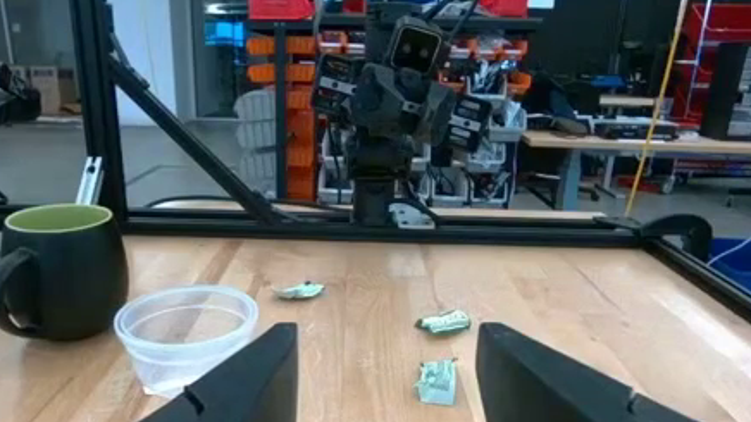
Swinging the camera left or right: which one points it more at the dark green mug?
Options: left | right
left
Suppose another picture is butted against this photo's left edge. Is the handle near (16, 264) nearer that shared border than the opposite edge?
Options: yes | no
yes
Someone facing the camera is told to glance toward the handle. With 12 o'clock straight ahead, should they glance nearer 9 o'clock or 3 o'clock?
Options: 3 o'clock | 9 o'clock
3 o'clock
